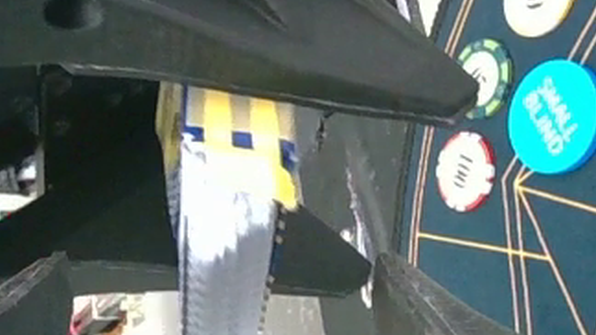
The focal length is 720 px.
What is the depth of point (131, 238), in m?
0.189
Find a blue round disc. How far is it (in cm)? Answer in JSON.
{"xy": [560, 102], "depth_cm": 31.4}
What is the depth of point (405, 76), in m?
0.141
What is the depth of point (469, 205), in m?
0.366
